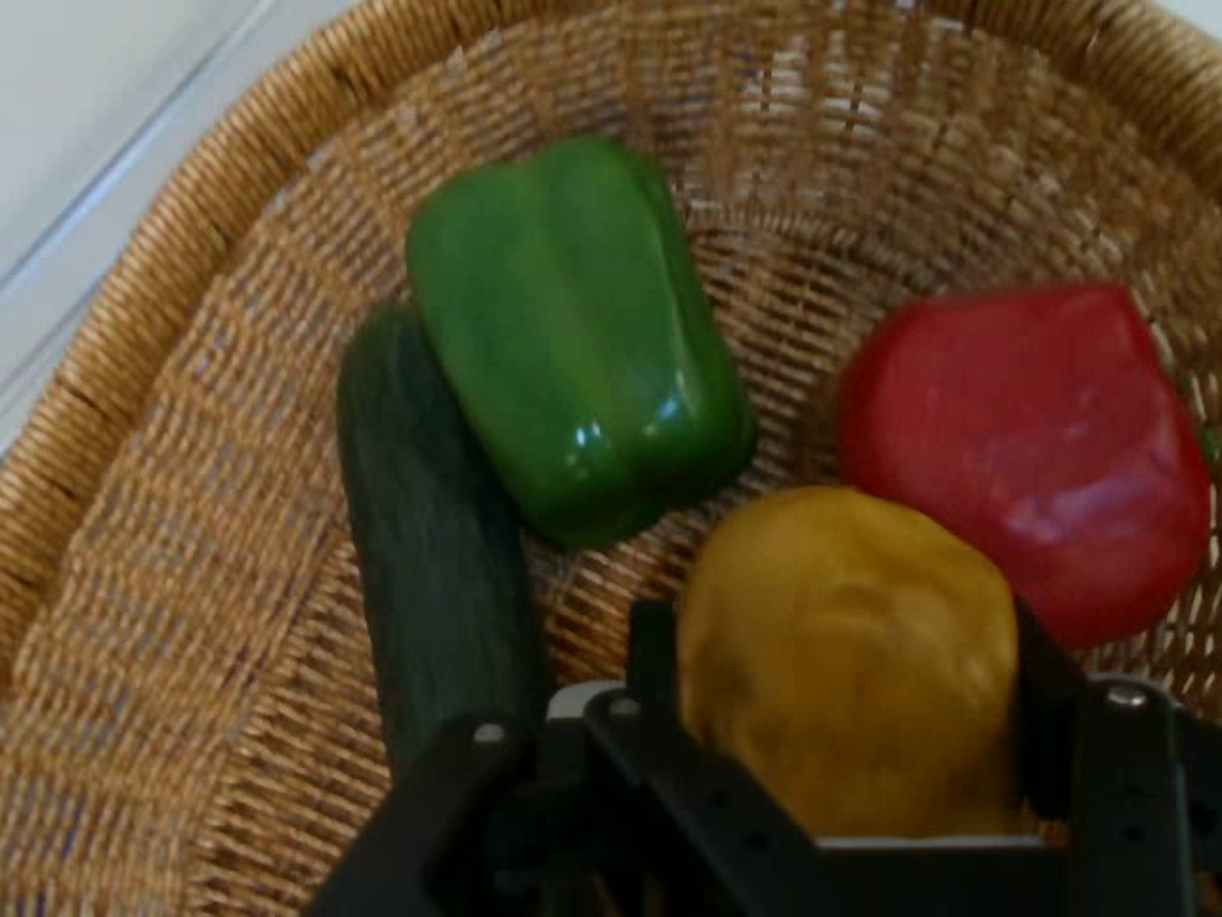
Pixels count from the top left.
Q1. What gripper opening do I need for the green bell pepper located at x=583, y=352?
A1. roughly 6.3 cm

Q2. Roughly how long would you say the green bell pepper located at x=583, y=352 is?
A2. 9.5 cm end to end.

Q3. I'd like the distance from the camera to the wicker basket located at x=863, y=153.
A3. The wicker basket located at x=863, y=153 sits about 30.5 cm away.

